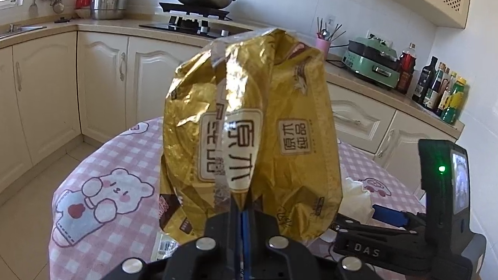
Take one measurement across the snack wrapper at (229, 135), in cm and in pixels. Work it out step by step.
True span ≈ 10.8 cm
Endpoints: (163, 137), (335, 133)
Span in the image = √((335 − 163)² + (137 − 133)²) = 172 px
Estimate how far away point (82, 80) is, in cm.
111.2
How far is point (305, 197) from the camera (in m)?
0.133
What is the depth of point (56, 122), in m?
1.056
